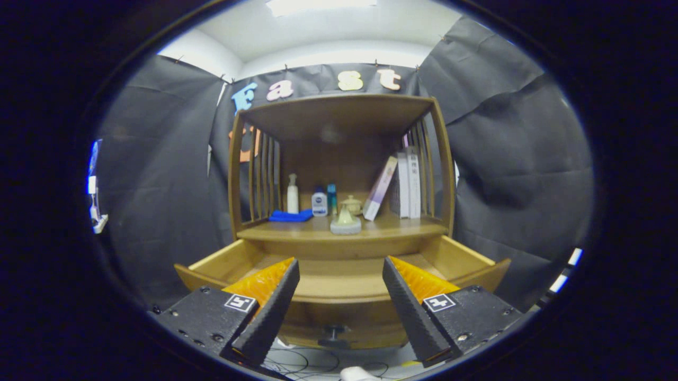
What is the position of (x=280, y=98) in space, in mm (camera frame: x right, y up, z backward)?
(-480, 818, -1032)

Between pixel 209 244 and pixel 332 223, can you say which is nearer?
pixel 332 223

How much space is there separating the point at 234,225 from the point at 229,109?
1.298m

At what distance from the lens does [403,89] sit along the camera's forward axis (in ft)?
3.312

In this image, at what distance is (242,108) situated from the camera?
1.021m

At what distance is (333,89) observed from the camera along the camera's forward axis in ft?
3.383

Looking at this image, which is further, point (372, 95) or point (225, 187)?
point (225, 187)

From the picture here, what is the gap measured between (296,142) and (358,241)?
0.563 meters

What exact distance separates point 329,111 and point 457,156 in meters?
0.835

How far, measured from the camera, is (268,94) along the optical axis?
1031 millimetres

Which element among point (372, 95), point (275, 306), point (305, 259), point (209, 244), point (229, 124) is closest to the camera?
point (275, 306)

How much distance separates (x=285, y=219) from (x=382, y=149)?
19.68 inches

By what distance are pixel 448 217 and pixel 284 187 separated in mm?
626

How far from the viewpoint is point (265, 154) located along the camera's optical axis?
56.3 cm

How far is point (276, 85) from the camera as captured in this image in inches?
40.57

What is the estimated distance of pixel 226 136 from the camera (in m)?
0.994

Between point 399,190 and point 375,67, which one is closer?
point 399,190

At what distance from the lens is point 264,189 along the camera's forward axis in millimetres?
556

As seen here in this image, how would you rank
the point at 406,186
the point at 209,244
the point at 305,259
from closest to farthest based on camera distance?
1. the point at 305,259
2. the point at 406,186
3. the point at 209,244

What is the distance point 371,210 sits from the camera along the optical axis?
530 millimetres

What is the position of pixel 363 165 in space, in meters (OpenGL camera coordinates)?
(0.082, 0.131, -0.695)

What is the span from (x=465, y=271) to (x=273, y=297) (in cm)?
32.5

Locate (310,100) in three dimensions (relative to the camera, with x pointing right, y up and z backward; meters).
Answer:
(-0.086, 0.270, -0.367)
